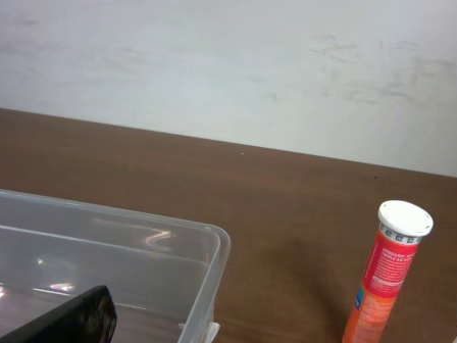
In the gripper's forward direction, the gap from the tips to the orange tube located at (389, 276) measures 4 in.
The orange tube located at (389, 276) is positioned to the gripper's right.
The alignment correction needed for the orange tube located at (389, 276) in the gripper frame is 3 in right and 3 in down.
